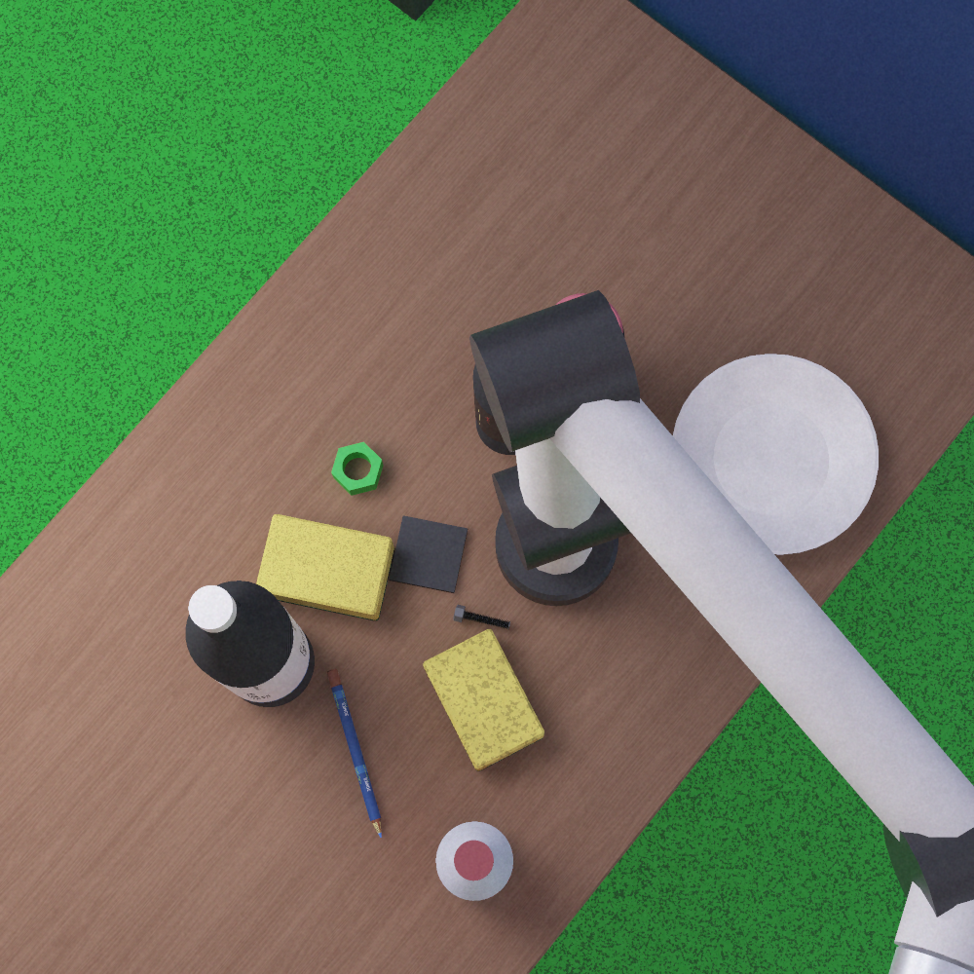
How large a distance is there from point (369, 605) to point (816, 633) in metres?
0.46

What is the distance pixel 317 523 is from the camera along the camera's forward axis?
1.45 metres

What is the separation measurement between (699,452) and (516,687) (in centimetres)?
26.0

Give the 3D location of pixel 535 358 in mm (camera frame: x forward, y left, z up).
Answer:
(1055, -29, 78)

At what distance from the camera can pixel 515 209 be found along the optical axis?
1.55m

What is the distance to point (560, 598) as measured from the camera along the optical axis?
144.3cm

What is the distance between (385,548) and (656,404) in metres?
0.27

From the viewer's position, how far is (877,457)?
1.48 m

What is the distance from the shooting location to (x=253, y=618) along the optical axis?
124.3 cm

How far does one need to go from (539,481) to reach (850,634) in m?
1.07

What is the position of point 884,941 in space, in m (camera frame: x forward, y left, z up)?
(2.085, -0.478, -0.546)

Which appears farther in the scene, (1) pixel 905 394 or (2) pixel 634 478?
(1) pixel 905 394

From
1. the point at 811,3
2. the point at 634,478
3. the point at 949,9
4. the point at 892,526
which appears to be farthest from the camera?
the point at 892,526

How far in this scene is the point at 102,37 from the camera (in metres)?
2.36

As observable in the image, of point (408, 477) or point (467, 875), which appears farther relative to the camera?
point (408, 477)

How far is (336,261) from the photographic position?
1545 millimetres

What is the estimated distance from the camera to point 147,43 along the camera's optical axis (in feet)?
7.73
